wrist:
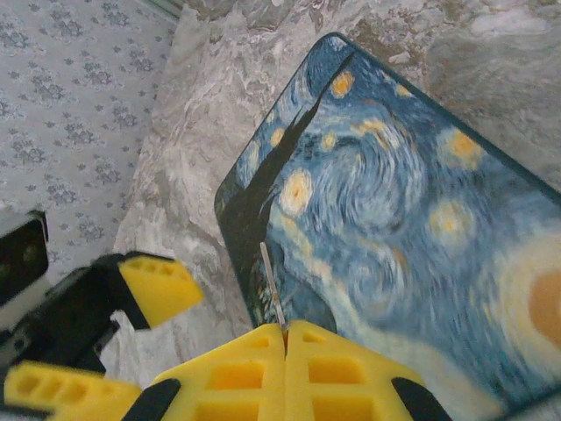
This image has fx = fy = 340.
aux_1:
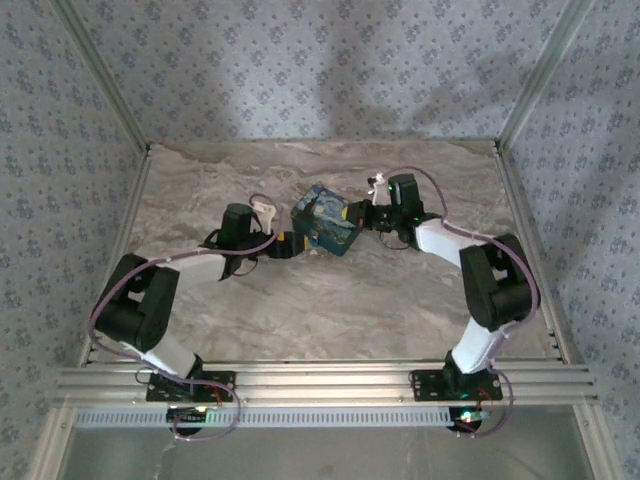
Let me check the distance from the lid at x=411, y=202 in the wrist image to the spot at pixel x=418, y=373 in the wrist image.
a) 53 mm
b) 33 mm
a)
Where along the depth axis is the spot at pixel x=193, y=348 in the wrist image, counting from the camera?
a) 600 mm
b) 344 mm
b)
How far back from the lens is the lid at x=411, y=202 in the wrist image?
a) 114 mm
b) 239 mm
a)
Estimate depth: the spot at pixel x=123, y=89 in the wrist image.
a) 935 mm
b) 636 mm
b)
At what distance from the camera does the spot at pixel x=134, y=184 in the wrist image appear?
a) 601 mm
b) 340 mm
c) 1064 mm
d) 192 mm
a)
